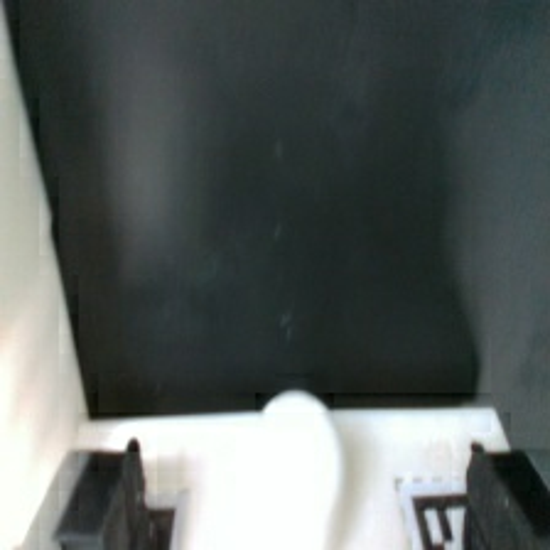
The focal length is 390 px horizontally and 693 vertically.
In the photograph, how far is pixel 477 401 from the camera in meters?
0.114

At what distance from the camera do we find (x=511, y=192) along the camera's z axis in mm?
95

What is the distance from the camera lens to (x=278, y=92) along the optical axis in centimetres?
8.5

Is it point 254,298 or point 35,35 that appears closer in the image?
point 35,35

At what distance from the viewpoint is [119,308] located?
0.330 feet

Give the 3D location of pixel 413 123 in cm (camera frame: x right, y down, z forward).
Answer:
(3.1, -1.9, 8.9)

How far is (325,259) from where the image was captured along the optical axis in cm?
9.8

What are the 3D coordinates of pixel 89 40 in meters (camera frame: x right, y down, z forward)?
(-0.039, -0.027, 0.081)

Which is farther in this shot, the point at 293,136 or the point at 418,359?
the point at 418,359

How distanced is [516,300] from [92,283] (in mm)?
111

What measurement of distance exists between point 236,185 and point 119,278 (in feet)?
0.110

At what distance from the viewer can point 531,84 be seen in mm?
87

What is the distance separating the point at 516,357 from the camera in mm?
110

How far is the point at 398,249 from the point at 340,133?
24 millimetres

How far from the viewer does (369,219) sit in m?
0.095

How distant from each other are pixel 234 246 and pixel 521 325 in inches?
3.12

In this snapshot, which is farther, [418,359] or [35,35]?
[418,359]

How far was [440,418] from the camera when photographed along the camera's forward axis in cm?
10.5

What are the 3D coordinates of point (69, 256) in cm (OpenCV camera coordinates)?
(-5.1, -0.2, 9.6)

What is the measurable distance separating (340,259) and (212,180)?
0.034 meters
